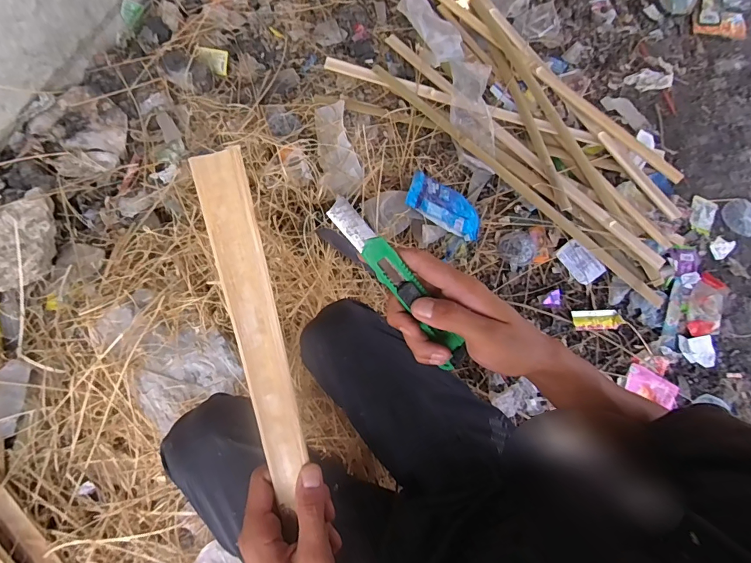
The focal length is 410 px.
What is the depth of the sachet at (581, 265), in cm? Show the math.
Endpoints: (562, 245), (596, 279)
Real span ≈ 11.5 cm
Span in pixels = √((596 − 562)² + (279 − 245)²) = 48 px
Depth = focal length × real span / span in pixels = 410 × 11.5 / 48 = 98.2 cm
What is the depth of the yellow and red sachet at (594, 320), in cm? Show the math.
Endpoints: (572, 321), (623, 319)
Real span ≈ 11.9 cm
Span in pixels = √((623 − 572)² + (321 − 319)²) = 51 px
Depth = focal length × real span / span in pixels = 410 × 11.9 / 51 = 95.7 cm
